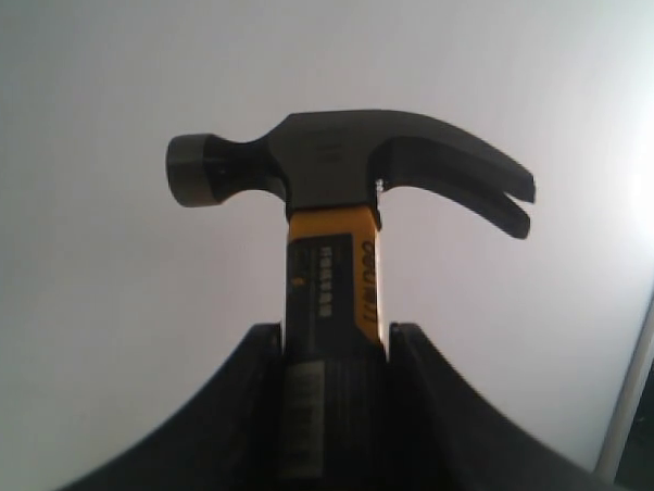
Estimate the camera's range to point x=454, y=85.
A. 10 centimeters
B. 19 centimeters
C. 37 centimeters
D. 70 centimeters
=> D
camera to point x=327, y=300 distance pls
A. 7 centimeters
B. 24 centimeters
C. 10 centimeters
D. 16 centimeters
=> C
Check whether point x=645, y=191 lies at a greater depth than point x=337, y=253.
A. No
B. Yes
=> B
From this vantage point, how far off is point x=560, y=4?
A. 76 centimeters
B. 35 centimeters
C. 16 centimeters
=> A
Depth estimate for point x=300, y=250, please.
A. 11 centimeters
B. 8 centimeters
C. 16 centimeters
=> A
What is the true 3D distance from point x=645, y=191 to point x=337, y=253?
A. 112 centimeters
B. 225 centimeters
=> A
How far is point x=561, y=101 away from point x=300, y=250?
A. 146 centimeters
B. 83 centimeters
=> B
